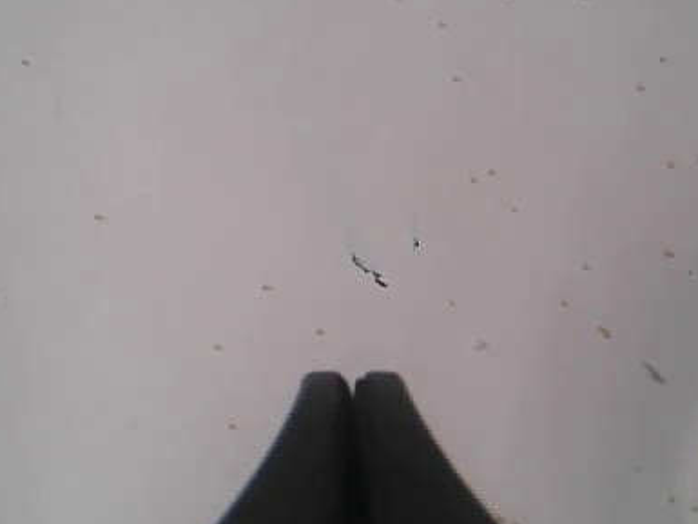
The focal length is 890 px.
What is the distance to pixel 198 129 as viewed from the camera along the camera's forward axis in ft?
0.896

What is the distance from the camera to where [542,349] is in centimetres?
27.1

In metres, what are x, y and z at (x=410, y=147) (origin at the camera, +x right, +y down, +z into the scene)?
(0.019, -0.035, 0.270)

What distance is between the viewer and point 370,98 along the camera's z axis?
270 millimetres

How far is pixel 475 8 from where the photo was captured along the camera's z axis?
0.877ft

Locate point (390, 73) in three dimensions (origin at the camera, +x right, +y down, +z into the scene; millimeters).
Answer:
(13, -58, 270)

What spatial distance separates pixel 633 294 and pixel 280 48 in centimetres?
13.0

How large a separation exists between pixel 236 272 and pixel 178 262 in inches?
0.72

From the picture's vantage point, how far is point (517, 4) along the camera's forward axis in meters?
0.267

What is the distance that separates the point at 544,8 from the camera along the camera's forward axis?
0.873ft

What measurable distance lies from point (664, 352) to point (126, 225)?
167 millimetres

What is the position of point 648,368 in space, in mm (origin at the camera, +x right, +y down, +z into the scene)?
(89, 31, 270)

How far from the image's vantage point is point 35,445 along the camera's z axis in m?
0.281

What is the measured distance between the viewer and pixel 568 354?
0.888 feet

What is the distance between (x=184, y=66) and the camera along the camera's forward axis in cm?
27.3

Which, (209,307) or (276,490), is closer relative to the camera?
(276,490)

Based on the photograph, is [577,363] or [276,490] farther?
[577,363]

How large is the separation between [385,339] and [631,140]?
0.312ft

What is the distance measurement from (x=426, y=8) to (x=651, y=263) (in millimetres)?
102

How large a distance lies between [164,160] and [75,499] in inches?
4.25
